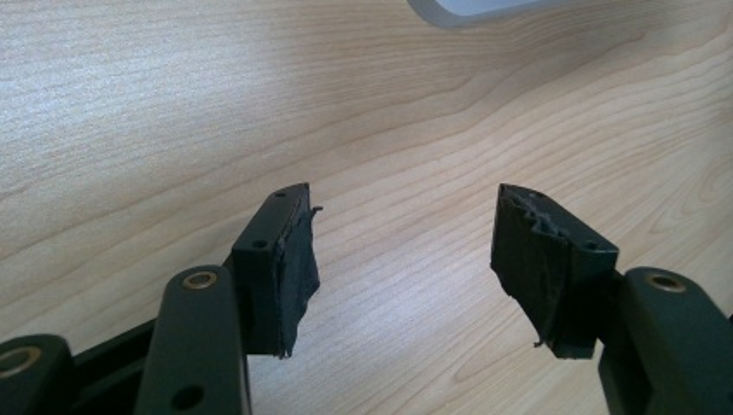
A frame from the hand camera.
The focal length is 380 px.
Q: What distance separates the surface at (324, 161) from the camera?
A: About 13.5 centimeters.
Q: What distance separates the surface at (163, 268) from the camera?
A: About 11.2 centimeters.
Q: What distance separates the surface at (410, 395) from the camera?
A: About 16.0 centimeters.
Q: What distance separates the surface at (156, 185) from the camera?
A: About 11.0 centimeters.
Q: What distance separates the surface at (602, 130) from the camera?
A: About 21.9 centimeters.
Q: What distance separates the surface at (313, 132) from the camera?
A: About 13.2 centimeters.
